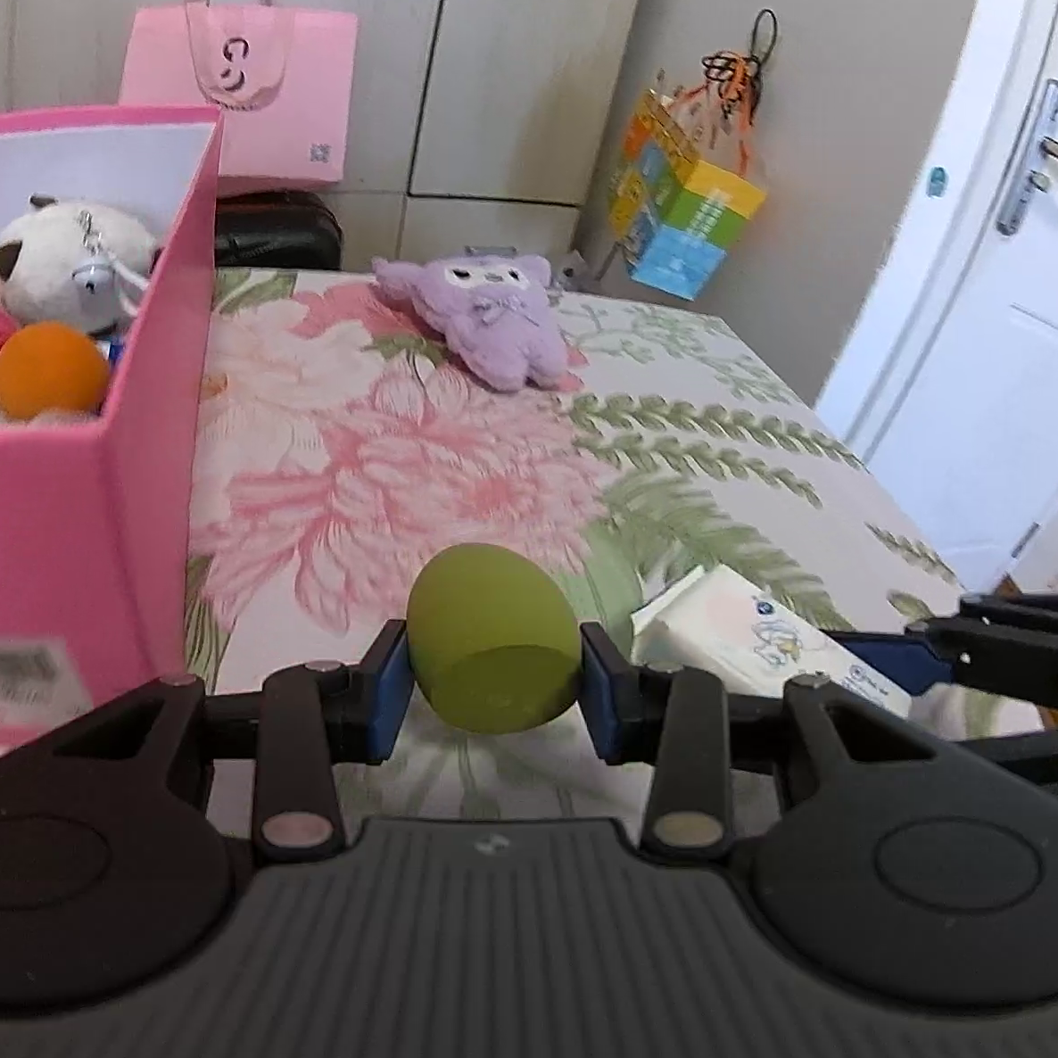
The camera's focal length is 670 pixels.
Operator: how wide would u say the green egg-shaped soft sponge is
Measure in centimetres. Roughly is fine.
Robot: 4 centimeters
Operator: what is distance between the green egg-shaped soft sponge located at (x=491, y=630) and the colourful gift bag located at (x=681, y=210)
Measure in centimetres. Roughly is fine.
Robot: 76 centimeters
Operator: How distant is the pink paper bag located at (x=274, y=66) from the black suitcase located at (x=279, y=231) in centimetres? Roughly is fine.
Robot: 23 centimeters
